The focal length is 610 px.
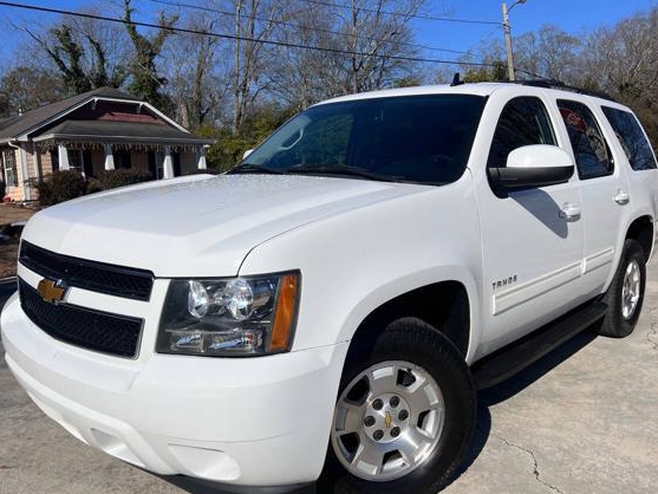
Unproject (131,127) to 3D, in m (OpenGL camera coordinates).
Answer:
(-8.81, 5.37, -27.32)

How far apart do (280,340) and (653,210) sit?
13.7ft

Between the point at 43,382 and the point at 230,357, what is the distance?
907 mm

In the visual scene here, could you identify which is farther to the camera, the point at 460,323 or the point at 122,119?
the point at 122,119

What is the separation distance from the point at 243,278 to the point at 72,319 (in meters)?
0.79

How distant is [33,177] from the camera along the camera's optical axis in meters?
24.9

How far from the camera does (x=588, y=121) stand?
14.1ft

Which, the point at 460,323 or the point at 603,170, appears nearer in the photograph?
the point at 460,323

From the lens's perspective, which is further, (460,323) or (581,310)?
(581,310)

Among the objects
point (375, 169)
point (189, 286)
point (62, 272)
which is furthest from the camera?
point (375, 169)

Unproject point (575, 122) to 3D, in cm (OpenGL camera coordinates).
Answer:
(169, 85, -410)

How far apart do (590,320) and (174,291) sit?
9.85 feet

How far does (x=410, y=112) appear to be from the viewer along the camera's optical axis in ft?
11.4

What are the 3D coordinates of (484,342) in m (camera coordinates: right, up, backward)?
(0.77, -0.47, -2.98)

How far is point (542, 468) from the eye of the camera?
2.97 meters

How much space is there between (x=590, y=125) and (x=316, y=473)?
3312mm

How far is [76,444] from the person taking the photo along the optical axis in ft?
11.0

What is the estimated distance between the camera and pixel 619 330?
15.7 ft

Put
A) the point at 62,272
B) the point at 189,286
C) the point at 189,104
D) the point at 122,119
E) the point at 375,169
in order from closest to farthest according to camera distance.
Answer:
the point at 189,286
the point at 62,272
the point at 375,169
the point at 122,119
the point at 189,104

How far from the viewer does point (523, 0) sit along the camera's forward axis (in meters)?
26.2

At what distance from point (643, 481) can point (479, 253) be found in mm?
1339

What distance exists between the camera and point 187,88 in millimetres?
46123

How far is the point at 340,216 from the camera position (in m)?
2.29
